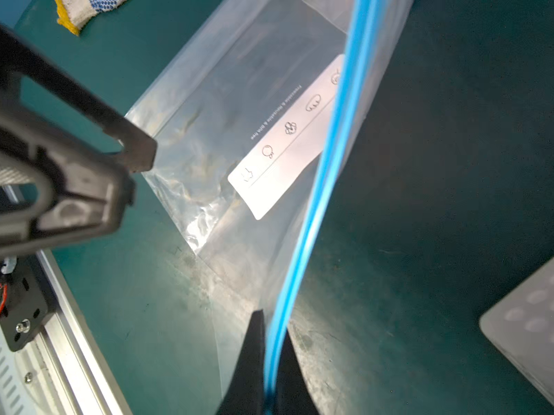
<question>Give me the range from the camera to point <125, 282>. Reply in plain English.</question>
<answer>Point <125, 282> has a depth from the camera of 22.9cm.</answer>
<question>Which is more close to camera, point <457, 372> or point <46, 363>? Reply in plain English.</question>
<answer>Between point <457, 372> and point <46, 363>, the one that comes first in depth is point <457, 372>.</answer>
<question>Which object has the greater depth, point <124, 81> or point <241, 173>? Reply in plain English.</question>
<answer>Between point <241, 173> and point <124, 81>, the one that lies farther from the camera is point <124, 81>.</answer>
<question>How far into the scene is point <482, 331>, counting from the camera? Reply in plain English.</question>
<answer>Looking through the camera, point <482, 331> is about 16.5cm away.</answer>
